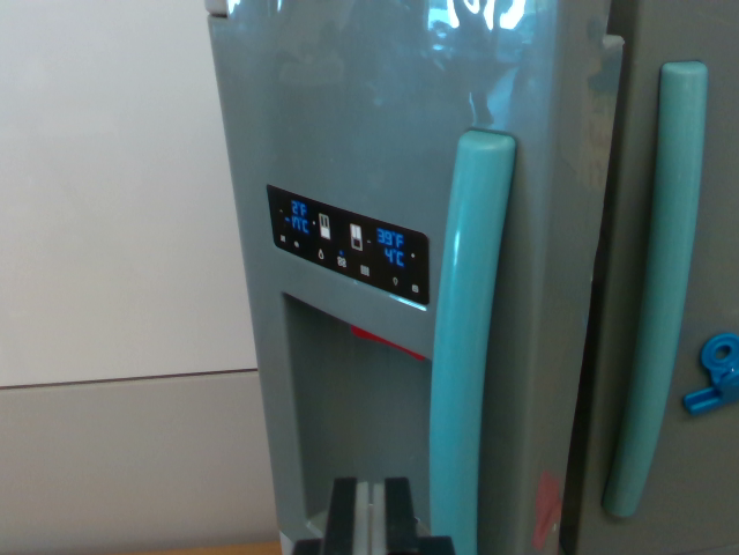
Query: Given the teal handle seen at (468,348) and the spot at (374,400), return the one farther from the camera.
Result: the spot at (374,400)
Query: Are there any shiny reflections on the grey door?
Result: Yes, bright bluish-white reflections show near the top of the grey door.
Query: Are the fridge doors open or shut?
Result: The doors appear to be shut.
Query: Tell me how far into the scene the small blue key-like knob seen at (717,376) sits, measured from the camera. (in centimeters) No need to be exact.
Result: 37cm
Query: Does the spot at (380,178) lie beyond 60cm of the camera?
Result: nope
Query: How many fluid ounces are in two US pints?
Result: Two US pints equal 32 US fluid ounces.
Query: Which is the more faraway one, the white wall seen at (103,174) or the black display panel seen at (348,243)?
Result: the white wall
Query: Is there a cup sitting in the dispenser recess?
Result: No, there is no cup visible in the recess.
